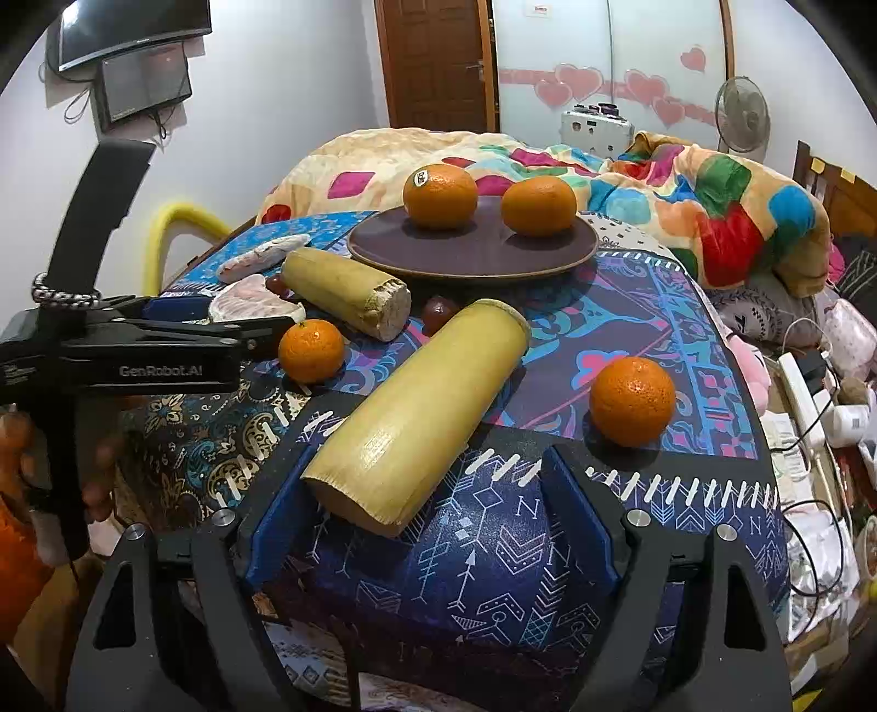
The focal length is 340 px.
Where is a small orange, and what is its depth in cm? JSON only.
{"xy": [312, 347], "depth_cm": 14.8}
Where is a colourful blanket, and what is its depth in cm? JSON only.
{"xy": [692, 186], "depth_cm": 48.7}
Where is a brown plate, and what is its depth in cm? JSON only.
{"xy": [482, 251], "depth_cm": 24.8}
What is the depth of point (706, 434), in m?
0.115
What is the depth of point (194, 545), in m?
0.055
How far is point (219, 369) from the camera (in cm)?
10.9
